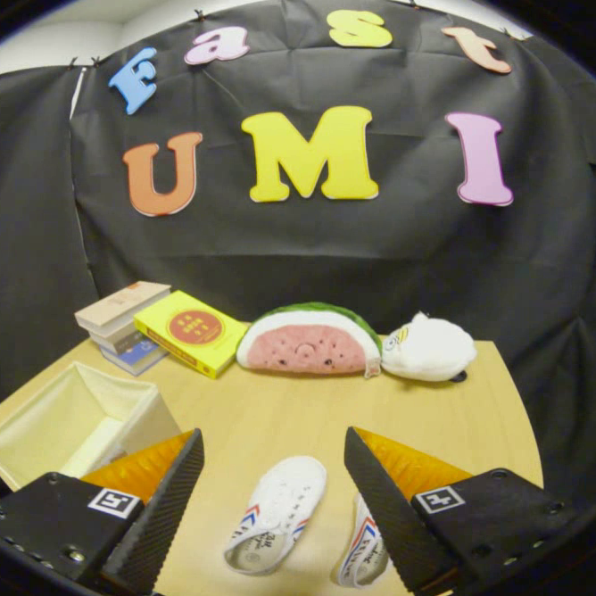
With the camera turning rightward, would whatever is at the centre of the current view leave the shot earlier or later than the storage box at column 95, row 417?
Later
Hit the small white plush at column 428, row 347 sideways toward the farthest side edge of the frame. Which way is that, left or right?
Left
